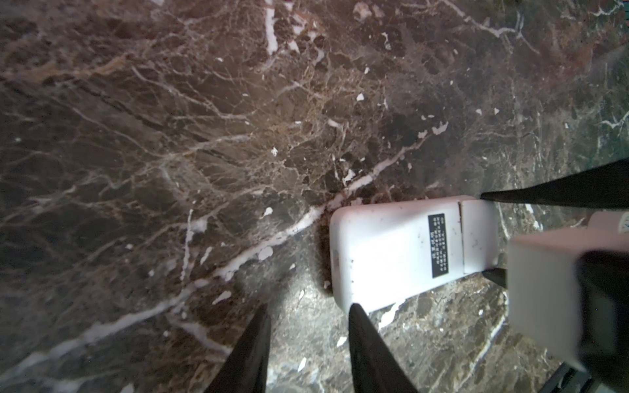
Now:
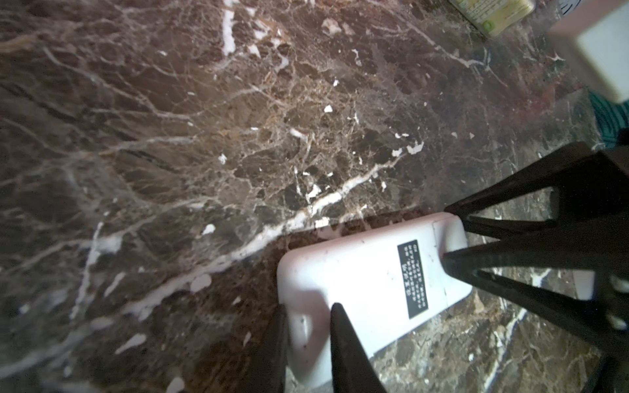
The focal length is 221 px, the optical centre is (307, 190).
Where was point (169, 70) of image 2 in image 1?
[226, 75]
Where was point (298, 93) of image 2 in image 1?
[333, 85]
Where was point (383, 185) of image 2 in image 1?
[409, 166]
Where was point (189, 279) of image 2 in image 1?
[257, 251]
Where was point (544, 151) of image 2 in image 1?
[571, 121]
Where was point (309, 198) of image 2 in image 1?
[345, 182]
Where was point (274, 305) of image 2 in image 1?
[320, 270]
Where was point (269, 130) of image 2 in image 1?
[310, 122]
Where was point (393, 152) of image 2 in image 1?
[419, 134]
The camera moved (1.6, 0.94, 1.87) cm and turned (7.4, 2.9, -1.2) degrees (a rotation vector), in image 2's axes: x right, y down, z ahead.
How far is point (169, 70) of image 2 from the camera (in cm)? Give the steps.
Same point in image 1: (226, 75)
Lens distortion: small, but non-square pixels can throw off triangulation
Depth by eye ≈ 10.2 cm
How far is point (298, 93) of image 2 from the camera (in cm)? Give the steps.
Same point in image 1: (333, 85)
Lens distortion: small, but non-square pixels can throw off triangulation
Depth by eye ≈ 13.1 cm
